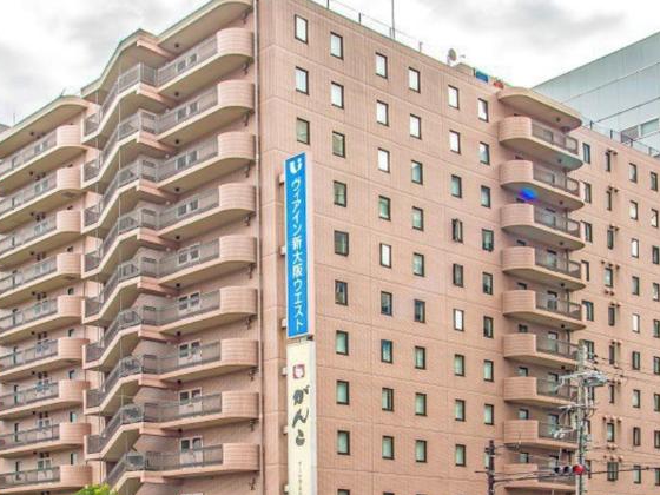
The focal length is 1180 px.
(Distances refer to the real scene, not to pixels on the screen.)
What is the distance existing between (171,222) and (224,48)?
1108 centimetres

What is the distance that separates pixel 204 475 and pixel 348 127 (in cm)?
2139

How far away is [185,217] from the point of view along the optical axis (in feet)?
226

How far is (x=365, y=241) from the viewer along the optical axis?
67.5 meters

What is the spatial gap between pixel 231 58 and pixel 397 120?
1093 centimetres

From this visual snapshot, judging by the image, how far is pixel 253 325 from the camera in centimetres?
6511

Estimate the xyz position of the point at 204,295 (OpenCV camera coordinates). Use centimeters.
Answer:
(-712, 271, 6699)

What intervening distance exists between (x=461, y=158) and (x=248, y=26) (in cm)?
1667

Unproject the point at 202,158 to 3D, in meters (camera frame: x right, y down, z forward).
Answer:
(-7.38, -5.13, 68.42)

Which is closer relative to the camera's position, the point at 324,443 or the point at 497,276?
the point at 324,443

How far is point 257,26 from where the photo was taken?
219ft

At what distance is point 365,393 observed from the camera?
6570cm

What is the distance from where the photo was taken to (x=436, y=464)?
2736 inches

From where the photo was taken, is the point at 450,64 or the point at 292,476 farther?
the point at 450,64

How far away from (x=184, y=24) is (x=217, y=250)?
14.1m

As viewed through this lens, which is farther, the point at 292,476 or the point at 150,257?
the point at 150,257

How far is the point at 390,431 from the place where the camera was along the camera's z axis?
219 feet

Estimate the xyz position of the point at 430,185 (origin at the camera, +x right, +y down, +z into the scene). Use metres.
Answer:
(6.21, -3.81, 72.56)

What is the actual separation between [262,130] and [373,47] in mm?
9581

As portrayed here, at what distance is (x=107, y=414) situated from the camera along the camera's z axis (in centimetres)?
7464

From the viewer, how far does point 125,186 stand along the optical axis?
72.4m
